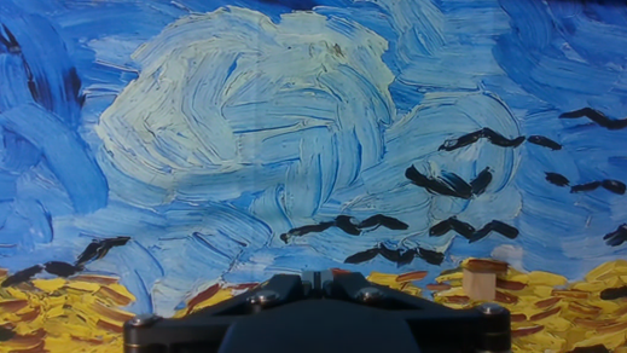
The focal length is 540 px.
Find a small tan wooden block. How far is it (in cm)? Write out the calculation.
Position in the image: (477, 281)
Edge pixels: (462, 284), (495, 286)
Size in pixels = √((495 − 462)² + (286 − 284)²) = 33 px
Actual size ≈ 2.5 cm
Distance = focal length × actual size ÷ size in pixels = 540 × 2.5 ÷ 33 = 40.9 cm
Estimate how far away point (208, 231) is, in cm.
41.5
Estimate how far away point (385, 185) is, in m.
0.435
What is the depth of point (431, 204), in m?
0.439
